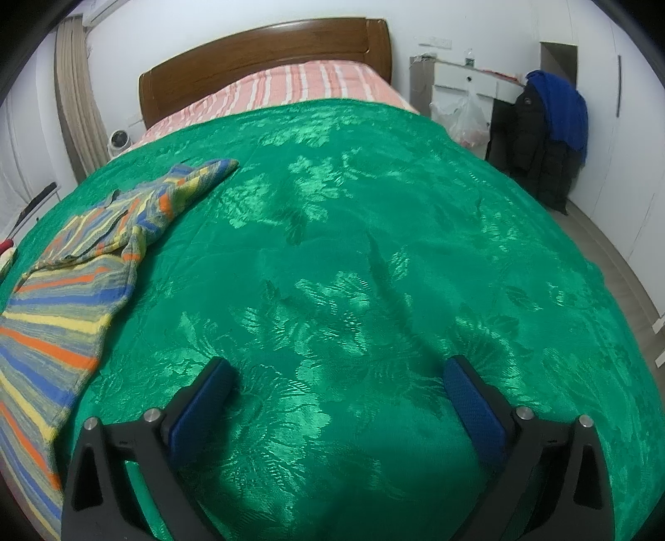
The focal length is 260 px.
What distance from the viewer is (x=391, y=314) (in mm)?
129

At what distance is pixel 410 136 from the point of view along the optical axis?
14.53 inches

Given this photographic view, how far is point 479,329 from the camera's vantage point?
11.5 cm

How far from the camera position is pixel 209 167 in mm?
282

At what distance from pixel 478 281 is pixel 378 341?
0.254ft

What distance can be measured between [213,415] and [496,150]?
196.1 centimetres

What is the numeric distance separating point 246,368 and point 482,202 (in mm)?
243

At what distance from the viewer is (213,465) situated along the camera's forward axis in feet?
0.25

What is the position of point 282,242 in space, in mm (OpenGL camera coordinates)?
(-37, 28, -177)

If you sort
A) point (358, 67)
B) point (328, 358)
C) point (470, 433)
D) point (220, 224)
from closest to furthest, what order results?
1. point (470, 433)
2. point (328, 358)
3. point (220, 224)
4. point (358, 67)

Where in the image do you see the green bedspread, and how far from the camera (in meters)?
[353, 271], 0.152 meters

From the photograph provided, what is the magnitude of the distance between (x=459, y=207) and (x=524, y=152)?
169.7 cm

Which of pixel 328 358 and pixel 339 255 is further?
pixel 339 255

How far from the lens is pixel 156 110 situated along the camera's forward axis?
1304 mm

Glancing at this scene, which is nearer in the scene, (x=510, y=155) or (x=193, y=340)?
(x=193, y=340)

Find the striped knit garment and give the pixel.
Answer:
(71, 287)

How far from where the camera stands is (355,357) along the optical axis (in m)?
0.11

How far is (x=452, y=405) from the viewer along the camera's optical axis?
0.09 meters

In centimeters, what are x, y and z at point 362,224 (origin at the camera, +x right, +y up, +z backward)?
(2.1, 4.3, -18.8)
